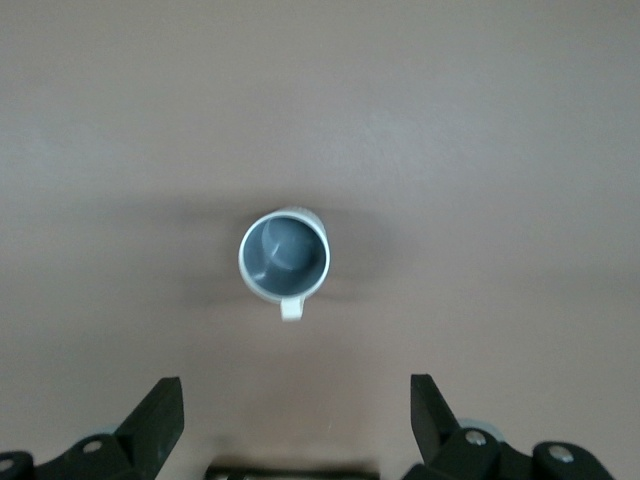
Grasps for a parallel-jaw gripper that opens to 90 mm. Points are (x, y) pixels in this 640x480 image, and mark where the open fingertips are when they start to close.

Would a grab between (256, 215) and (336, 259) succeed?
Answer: Yes

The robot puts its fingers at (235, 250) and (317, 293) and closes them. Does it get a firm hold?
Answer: Yes

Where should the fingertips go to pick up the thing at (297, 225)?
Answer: [[237, 247], [321, 288]]

